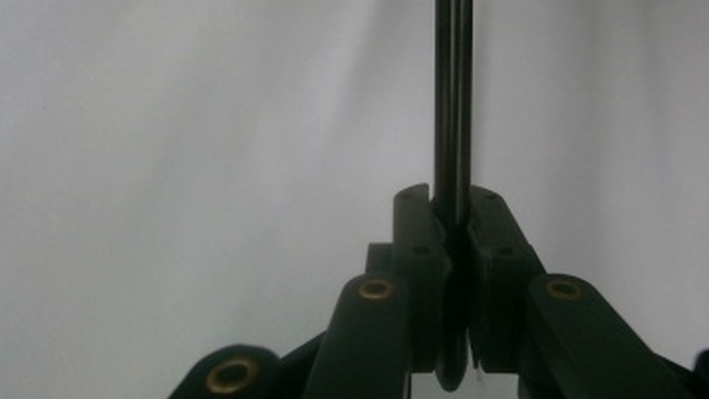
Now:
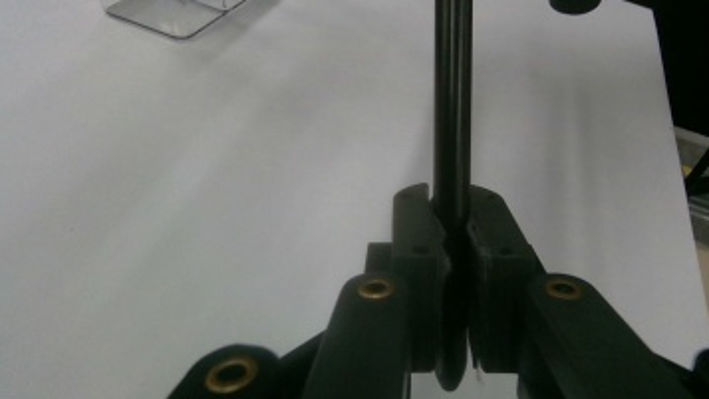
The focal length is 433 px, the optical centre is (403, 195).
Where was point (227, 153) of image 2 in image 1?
[199, 15]
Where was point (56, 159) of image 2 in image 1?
[11, 36]
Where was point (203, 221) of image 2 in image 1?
[184, 90]
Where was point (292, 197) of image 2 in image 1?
[277, 57]
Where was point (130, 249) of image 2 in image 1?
[111, 124]
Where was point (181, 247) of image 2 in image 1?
[165, 118]
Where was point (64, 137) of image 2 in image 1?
[14, 11]
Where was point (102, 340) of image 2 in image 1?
[100, 214]
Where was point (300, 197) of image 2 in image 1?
[286, 57]
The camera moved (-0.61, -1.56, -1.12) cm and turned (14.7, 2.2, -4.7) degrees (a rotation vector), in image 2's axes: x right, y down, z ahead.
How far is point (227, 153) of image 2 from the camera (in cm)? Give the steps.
In image 1: (199, 15)
Lens distortion: small
Corrected for the turn = (199, 15) rotated by (-14.7, -2.2, 4.7) degrees = (204, 118)
Disparity in y = 118 - 153 = -35 px
Pixels from centre = 118 - 195 = -77 px
Depth = (focal length * move down - pixels from centre * move ahead) / disparity = (433 * (-1.56) - (-77) * (-1.12)) / (-35) = (-675.48 - 86.24) / (-35) = -761.72 / (-35) = 21.8 cm
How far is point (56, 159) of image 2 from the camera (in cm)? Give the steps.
In image 1: (11, 36)
Lens distortion: small
Corrected for the turn = (11, 36) rotated by (-14.7, -2.2, 4.7) degrees = (17, 120)
Disparity in x = 17 - 56 = -39 px
Pixels from centre = 17 - 403 = -386 px
Depth = (focal length * move right - pixels from centre * move ahead) / disparity = (433 * (-0.61) - (-386) * (-1.12)) / (-39) = (-264.13 - 432.32) / (-39) = -696.45 / (-39) = 17.9 cm
